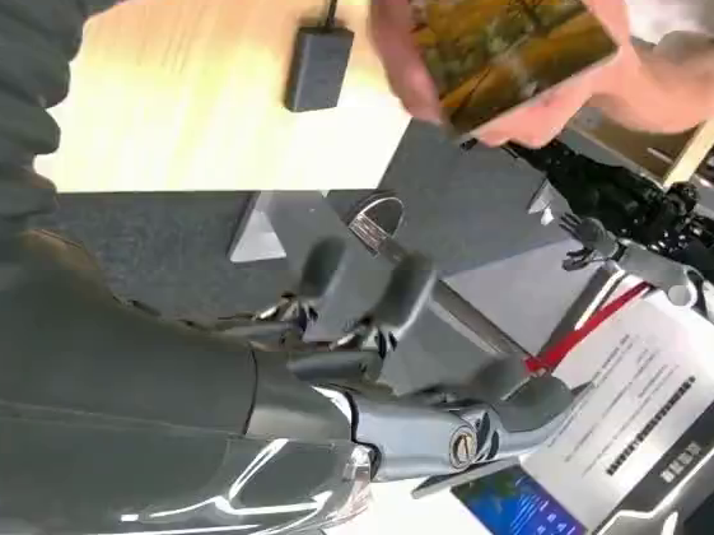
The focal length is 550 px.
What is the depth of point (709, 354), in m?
6.510
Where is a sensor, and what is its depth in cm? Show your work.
Position in the image: (317, 66)
Opposite edges: (295, 34), (350, 47)
Size in pixels = √((350 − 295)² + (47 − 34)²) = 57 px
Physical size ≈ 4.9 cm
Depth = focal length × physical size ÷ size in pixels = 550 × 4.9 ÷ 57 = 47.3 cm
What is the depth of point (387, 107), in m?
0.591
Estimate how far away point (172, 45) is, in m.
0.367
